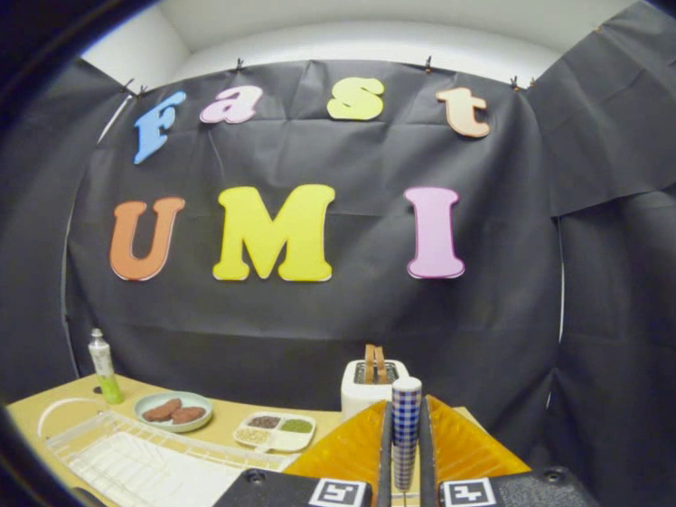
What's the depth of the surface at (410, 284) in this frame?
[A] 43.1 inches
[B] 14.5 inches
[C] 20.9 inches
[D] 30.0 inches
D

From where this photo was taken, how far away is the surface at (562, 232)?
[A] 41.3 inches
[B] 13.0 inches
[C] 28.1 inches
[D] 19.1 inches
C

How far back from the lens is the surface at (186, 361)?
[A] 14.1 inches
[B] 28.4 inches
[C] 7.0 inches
B

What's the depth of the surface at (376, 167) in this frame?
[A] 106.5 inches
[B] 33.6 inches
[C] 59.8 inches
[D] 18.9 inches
B

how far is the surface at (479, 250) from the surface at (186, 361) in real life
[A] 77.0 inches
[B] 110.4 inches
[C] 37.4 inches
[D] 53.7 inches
C

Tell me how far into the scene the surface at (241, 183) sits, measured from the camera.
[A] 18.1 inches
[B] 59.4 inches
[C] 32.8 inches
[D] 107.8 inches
C

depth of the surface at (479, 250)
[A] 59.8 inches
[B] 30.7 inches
B

